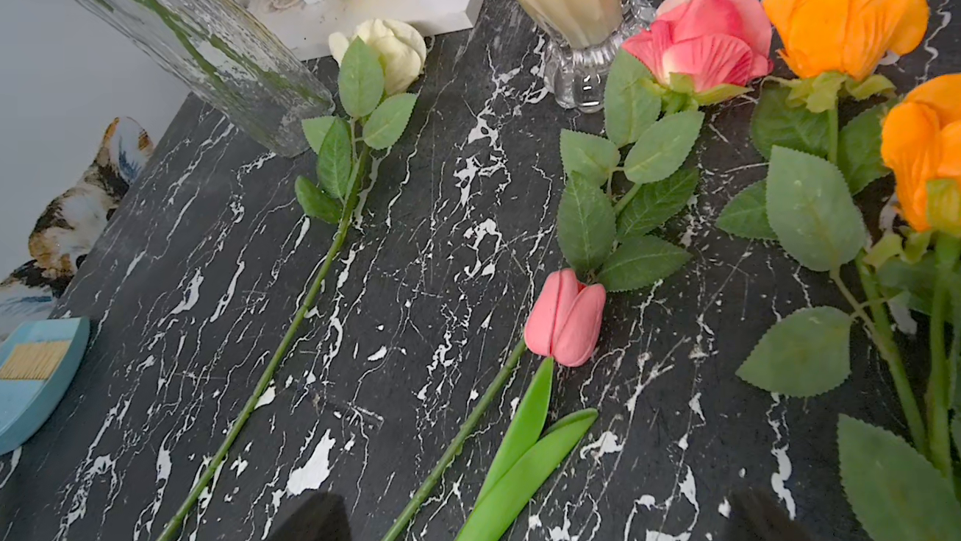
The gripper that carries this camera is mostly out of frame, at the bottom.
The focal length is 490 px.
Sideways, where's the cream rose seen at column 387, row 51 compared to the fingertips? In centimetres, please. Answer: Left 13.5 cm
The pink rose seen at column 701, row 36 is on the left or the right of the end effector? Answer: Right
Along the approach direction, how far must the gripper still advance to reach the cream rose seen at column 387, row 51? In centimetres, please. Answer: ~37.2 cm
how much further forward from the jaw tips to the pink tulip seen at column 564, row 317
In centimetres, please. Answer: ~14.2 cm
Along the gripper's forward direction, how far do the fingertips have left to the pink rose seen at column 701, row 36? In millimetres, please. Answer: ~226 mm
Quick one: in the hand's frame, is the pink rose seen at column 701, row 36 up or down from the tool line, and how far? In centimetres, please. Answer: Up 5.7 cm
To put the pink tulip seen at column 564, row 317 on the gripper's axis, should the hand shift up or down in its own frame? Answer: Down
